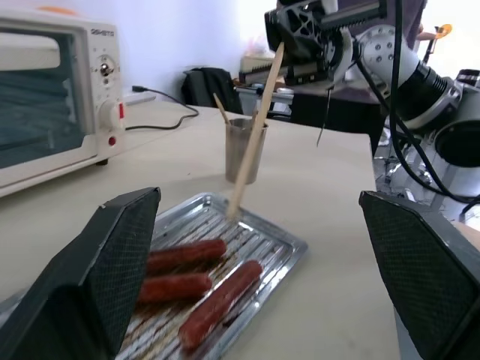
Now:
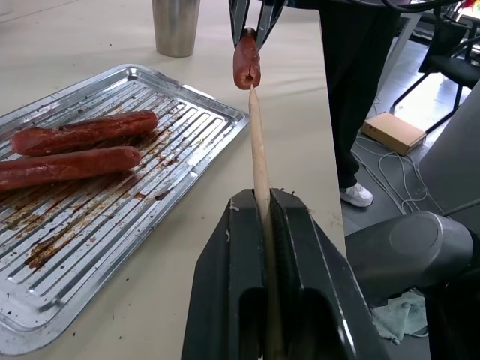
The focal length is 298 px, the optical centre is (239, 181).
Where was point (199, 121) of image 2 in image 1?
[261, 247]
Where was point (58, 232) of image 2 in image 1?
[143, 351]
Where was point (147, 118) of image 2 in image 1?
[218, 246]
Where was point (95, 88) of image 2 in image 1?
[178, 215]
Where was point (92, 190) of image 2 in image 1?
[170, 312]
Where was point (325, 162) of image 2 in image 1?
[380, 295]
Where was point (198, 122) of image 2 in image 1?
[260, 248]
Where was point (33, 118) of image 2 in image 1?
hidden
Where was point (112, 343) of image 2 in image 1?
out of view
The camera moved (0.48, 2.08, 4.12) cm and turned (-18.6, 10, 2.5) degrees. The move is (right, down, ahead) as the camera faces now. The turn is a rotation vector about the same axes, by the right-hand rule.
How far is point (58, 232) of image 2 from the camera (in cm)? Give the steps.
Same point in image 1: (143, 351)
Lens distortion: small
Without the rotation = (143, 351) rotated by (18.6, -10, -2.5) degrees = (103, 251)
Shift in x = 103 - 58 = 45 px
Pixels from centre = 103 - 239 = -136 px
Depth = (focal length × move right - pixels from centre × move ahead) / shift = (298 × 0.48 - (-136) × 4.12) / 45 = (143.04 - (-560.32)) / 45 = 703.36 / 45 = 15.6 cm
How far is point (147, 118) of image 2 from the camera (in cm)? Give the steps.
Same point in image 1: (218, 246)
Lens distortion: small
Without the rotation = (218, 246) rotated by (18.6, -10, -2.5) degrees = (166, 150)
Shift in y = 150 - 118 = 32 px
Pixels from centre = 150 - 181 = -31 px
Depth = (focal length × move down - pixels from centre × move ahead) / shift = (298 × 2.08 - (-31) × 4.12) / 32 = (619.84 - (-127.72)) / 32 = 747.56 / 32 = 23.4 cm
